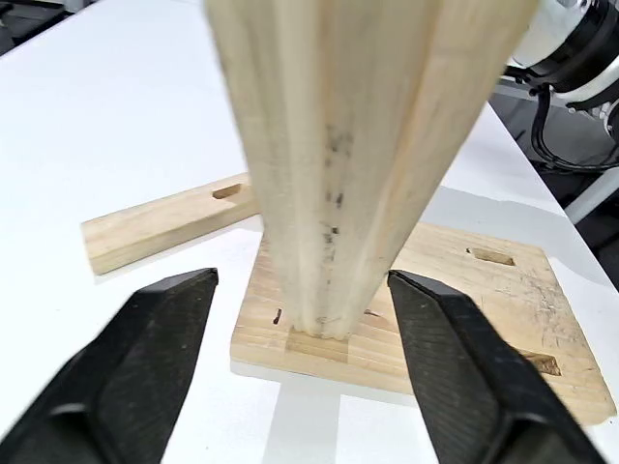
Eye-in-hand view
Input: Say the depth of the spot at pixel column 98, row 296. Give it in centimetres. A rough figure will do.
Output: 21 cm.
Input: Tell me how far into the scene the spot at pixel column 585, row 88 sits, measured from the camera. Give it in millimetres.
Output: 217 mm.
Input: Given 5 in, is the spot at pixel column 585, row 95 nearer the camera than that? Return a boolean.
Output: False
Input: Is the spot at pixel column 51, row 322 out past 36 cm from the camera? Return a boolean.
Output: False
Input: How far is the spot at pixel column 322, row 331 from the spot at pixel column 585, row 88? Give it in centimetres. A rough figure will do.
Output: 27 cm.
